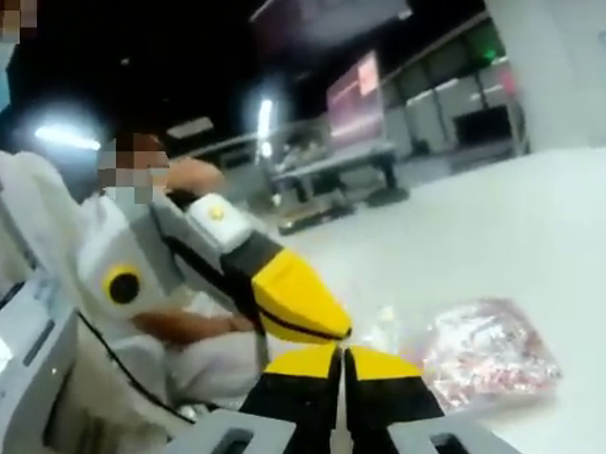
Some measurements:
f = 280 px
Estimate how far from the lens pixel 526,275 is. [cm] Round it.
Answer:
Maybe 16 cm.
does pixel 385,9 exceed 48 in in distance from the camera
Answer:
no
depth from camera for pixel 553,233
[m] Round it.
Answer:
Roughly 0.20 m.
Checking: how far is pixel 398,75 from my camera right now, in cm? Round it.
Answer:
I'd estimate 401 cm.
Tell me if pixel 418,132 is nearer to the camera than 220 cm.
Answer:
no
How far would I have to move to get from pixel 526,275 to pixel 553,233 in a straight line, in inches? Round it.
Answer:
Roughly 4 in in a straight line.
